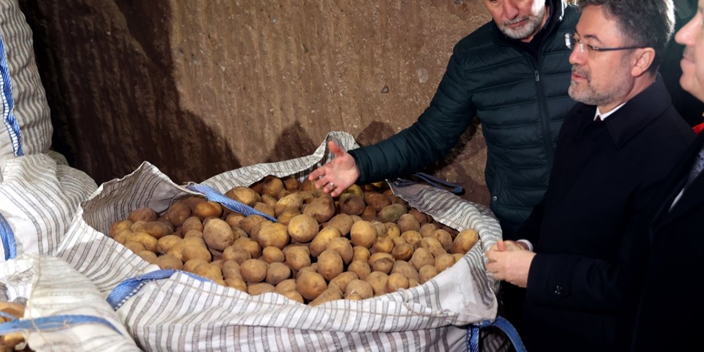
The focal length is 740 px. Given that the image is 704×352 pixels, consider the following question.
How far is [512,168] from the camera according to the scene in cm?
232

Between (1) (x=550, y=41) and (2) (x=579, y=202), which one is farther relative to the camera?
(1) (x=550, y=41)

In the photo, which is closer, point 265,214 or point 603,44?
point 603,44

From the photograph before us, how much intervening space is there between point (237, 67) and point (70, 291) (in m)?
1.61

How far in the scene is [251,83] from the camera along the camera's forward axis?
10.3 ft

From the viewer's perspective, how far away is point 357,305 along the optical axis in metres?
1.77

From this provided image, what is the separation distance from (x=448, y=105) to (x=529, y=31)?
14.5 inches

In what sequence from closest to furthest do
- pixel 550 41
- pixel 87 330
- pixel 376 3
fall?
1. pixel 87 330
2. pixel 550 41
3. pixel 376 3

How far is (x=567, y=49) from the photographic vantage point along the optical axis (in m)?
2.19

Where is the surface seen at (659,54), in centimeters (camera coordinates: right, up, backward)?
(72, 29, -175)

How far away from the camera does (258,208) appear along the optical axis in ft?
7.93

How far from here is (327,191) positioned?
240 centimetres

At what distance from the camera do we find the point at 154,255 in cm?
210

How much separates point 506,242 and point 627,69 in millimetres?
530

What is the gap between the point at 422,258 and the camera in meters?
2.14

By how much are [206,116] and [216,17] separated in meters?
0.45

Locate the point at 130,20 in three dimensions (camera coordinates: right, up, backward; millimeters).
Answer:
(-969, 680, -3272)

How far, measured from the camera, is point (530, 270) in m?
1.76

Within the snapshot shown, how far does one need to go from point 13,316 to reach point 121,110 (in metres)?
1.80

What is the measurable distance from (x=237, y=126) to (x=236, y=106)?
3.3 inches

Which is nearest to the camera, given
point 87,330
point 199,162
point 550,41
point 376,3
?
point 87,330

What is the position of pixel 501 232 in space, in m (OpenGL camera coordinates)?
(0.45, -0.17, -2.25)

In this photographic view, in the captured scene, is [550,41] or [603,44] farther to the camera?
[550,41]
